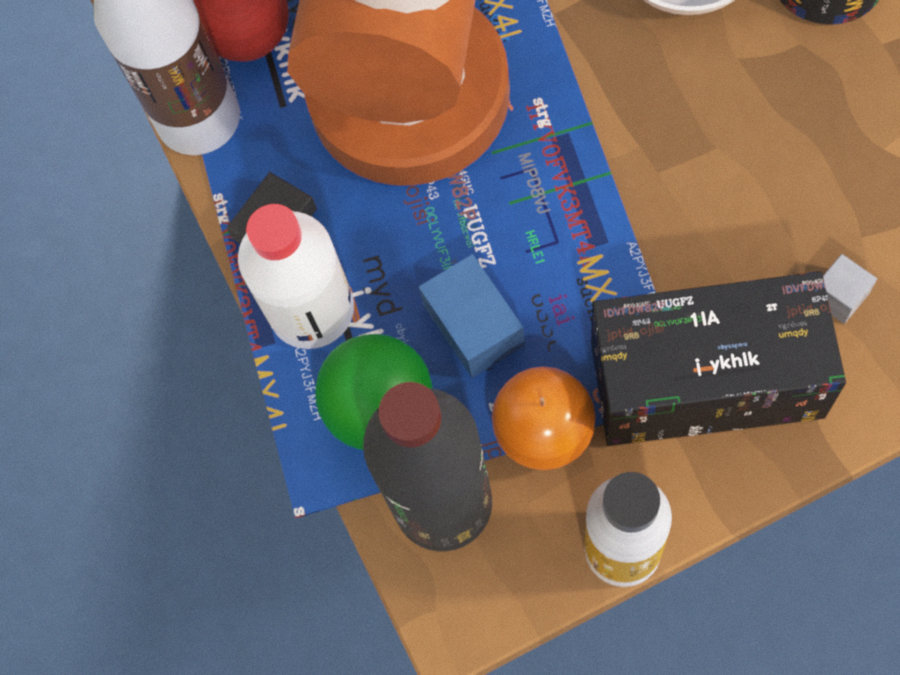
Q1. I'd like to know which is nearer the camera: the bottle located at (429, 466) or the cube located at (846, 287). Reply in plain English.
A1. Of the bottle located at (429, 466) and the cube located at (846, 287), the lower depth value goes to the bottle.

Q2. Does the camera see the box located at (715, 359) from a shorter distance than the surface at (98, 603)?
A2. Yep

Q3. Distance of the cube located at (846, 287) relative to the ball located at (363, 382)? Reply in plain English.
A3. The distance separating the ball located at (363, 382) and the cube located at (846, 287) is roughly 30.8 cm.

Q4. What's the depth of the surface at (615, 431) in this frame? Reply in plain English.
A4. The camera is separated from the surface at (615, 431) by 84.8 cm.

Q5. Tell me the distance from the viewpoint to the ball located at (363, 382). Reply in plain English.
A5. The z-distance from the camera to the ball located at (363, 382) is 83.0 cm.

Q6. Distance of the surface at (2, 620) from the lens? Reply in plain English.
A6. The distance from the camera to the surface at (2, 620) is 157.8 cm.

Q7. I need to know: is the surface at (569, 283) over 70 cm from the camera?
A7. Yep

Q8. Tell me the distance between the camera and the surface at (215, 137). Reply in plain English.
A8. The surface at (215, 137) lies at roughly 96.1 cm from the camera.

